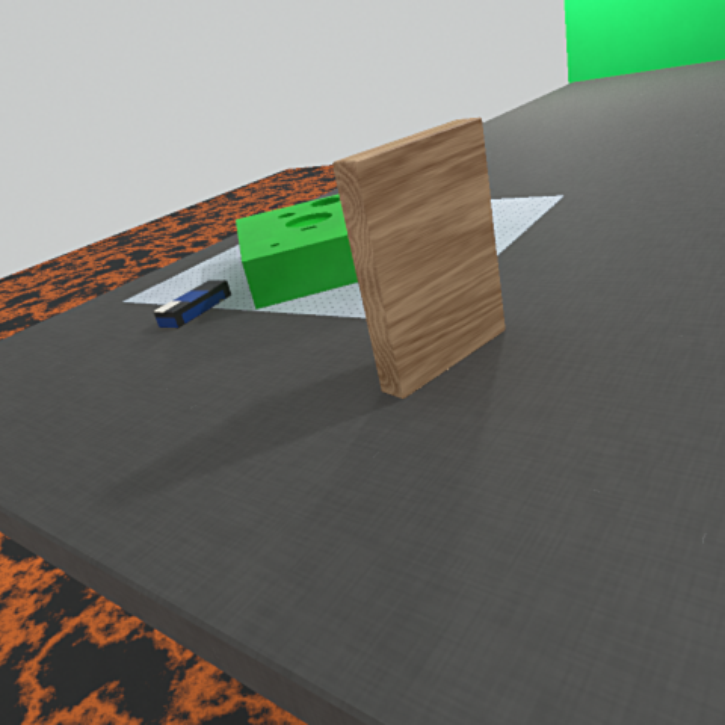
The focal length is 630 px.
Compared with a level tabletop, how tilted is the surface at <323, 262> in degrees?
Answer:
90°
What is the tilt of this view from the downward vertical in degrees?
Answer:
64°
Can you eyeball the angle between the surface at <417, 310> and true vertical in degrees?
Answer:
0°
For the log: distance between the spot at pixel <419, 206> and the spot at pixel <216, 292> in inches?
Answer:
12.5 in
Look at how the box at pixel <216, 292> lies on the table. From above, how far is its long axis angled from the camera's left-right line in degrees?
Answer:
61°
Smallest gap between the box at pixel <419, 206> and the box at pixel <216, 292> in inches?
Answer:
10.4 in
